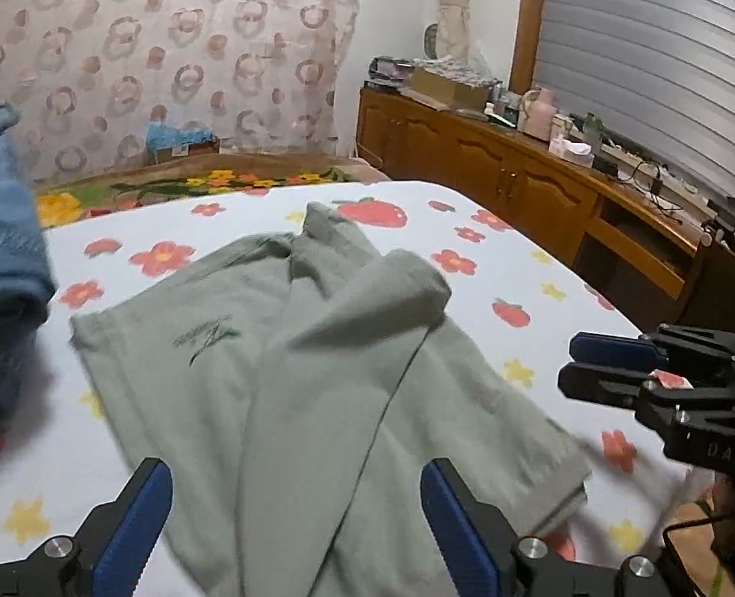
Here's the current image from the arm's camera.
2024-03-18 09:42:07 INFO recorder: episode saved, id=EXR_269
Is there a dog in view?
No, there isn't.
Work out how far the wooden sideboard near (506, 182) is from the camera's viewpoint.
1.48 m
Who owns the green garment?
The photo can't show who owns it.
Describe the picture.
A grey-green garment lies partly folded on a white sheet with flowers and strawberries, with dark gripper jaws at the edges and a wooden cabinet and patterned curtain behind.
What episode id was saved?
The saved episode id was EXR_269.
